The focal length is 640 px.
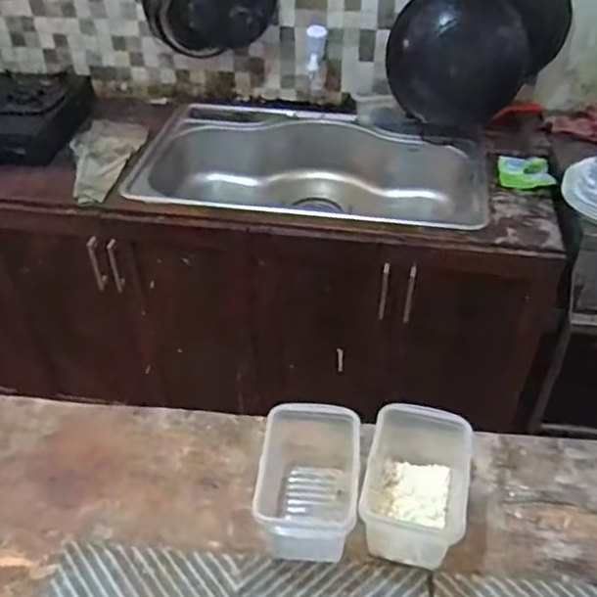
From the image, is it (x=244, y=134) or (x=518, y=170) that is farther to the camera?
(x=244, y=134)

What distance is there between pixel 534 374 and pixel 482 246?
39.7cm

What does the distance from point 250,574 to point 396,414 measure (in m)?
0.236

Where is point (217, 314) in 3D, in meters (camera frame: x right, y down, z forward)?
(-0.197, 0.039, 1.557)

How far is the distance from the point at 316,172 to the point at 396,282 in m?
0.509

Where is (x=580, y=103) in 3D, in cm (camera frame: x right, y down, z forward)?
(74.3, -51.4, 168.2)

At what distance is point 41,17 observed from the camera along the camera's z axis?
1.759 metres

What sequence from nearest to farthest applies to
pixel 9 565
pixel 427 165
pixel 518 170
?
pixel 9 565, pixel 518 170, pixel 427 165

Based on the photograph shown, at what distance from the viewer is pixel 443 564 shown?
68.9cm

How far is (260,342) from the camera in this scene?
5.189ft

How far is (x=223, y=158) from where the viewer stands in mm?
1752

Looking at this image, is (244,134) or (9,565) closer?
(9,565)

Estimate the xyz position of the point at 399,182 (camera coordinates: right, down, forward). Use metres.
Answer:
(0.271, -0.310, 1.709)

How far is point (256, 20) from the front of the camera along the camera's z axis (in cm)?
159.9

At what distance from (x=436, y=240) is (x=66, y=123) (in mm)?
979

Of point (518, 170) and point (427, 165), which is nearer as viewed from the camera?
point (518, 170)

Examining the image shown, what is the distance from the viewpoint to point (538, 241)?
129.2cm

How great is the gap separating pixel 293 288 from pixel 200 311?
0.807ft

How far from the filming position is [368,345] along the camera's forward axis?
60.24 inches

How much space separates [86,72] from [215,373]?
932 millimetres

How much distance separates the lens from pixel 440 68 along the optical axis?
152.8 centimetres

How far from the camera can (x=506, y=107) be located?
5.119ft

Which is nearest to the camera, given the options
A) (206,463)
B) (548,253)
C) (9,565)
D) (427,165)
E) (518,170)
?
(9,565)
